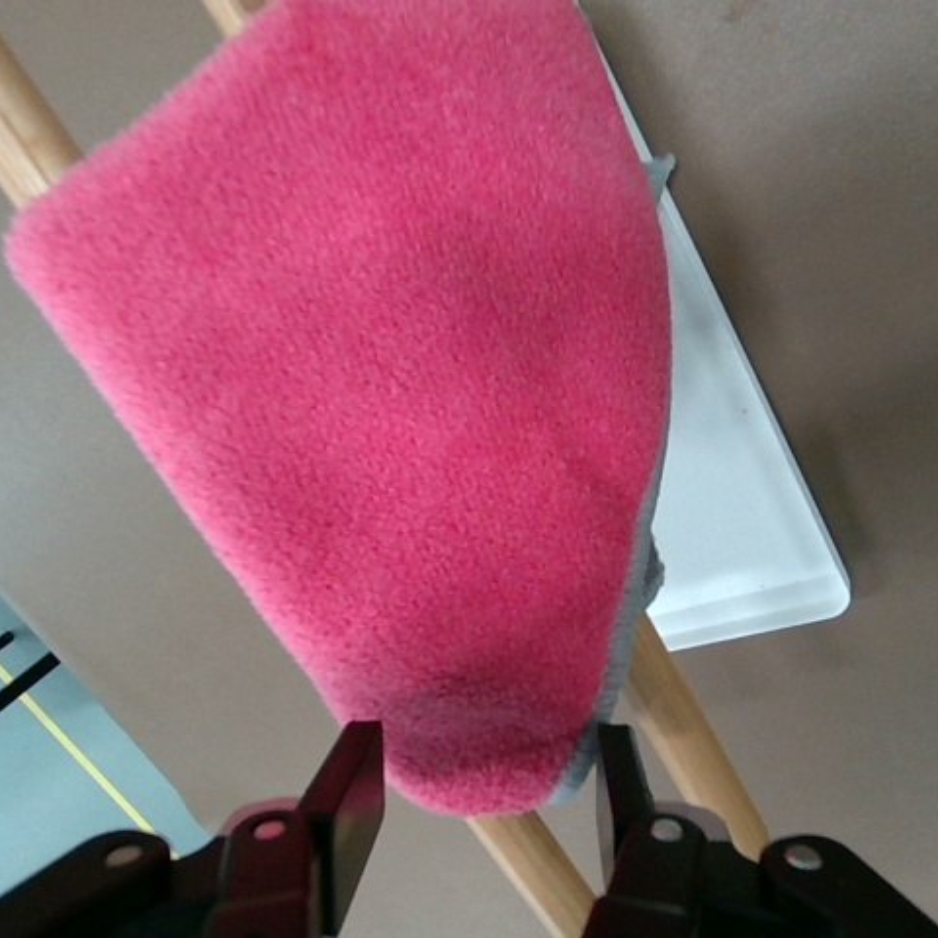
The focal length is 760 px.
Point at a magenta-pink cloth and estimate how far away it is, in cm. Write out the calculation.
Location: (358, 284)
Endpoints: (226, 45), (620, 592)
Size in the image = sqrt((620 - 226)^2 + (592 - 45)^2) = 674 px
Actual size: about 12.6 cm
Distance = focal length * actual size / size in the image = 760 * 12.6 / 674 = 14.2 cm
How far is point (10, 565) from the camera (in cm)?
44.9
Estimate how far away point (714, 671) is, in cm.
30.1
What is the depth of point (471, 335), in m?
0.144
